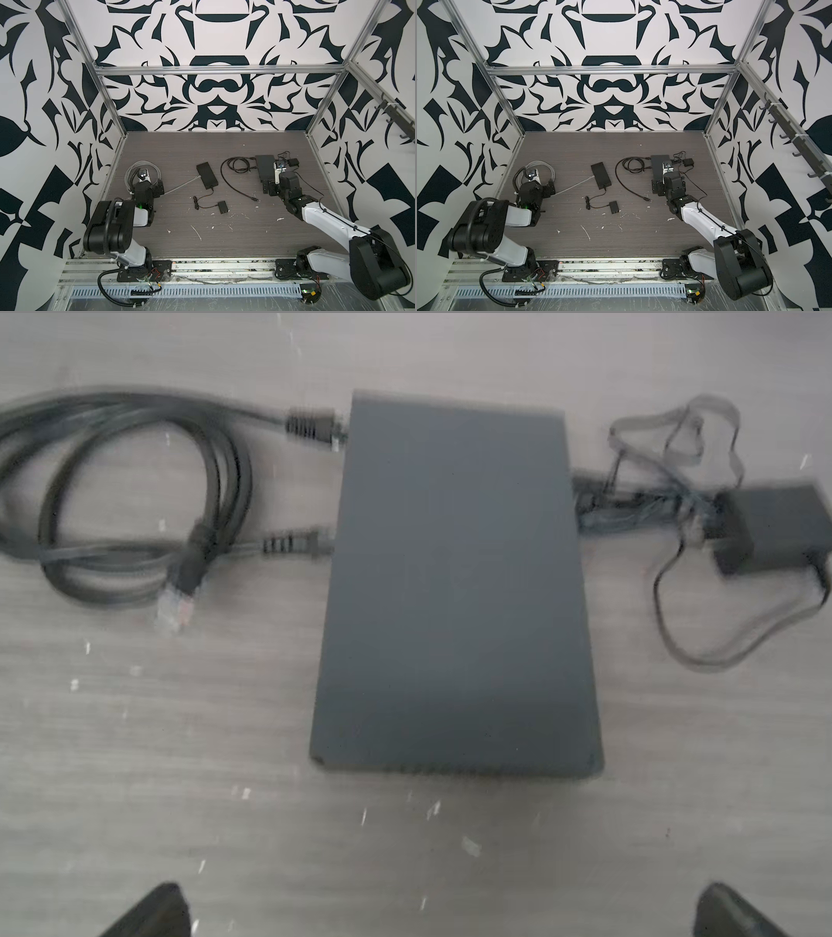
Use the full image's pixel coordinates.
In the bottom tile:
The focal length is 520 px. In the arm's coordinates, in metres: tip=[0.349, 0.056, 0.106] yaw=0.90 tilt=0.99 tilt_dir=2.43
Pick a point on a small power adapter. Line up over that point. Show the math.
Small power adapter: at (773, 529)
Where the gripper would land: (422, 919)
Offset right in the image ≈ 0.158 m
Offset up in the image ≈ 0.144 m
Image right, in the arm's axes = (cos(yaw), sin(yaw)) = (cos(0.90), sin(0.90)) = (0.622, 0.783)
Image up, in the arm's axes = (-sin(yaw), cos(yaw)) = (-0.783, 0.622)
Move = offset right × image right + offset up × image up = 0.158 × (0.622, 0.783) + 0.144 × (-0.783, 0.622) = (-0.014, 0.213) m
New position = tip + move = (0.349, 0.056) + (-0.014, 0.213) = (0.335, 0.269) m
Length of the move = √((-0.014)² + 0.213²) = 0.213 m
Lined up to begin with (within 0.02 m)? 0.213 ≥ 0.02, so no
